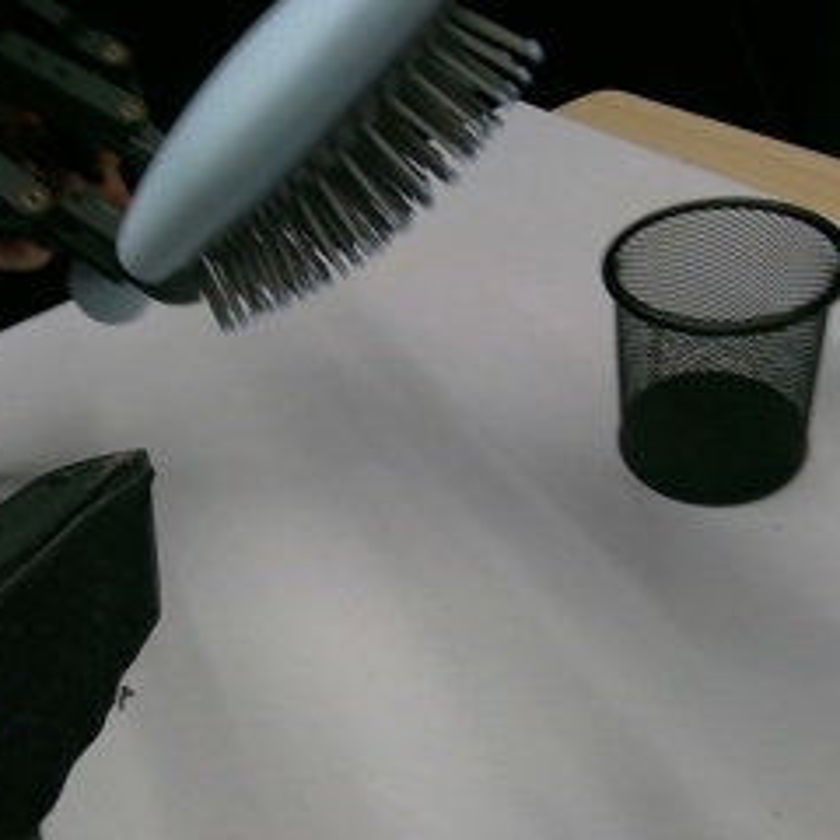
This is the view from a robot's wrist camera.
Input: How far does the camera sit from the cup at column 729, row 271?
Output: ~330 mm
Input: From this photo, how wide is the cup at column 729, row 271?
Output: ~72 mm
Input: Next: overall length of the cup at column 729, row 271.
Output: ~124 mm
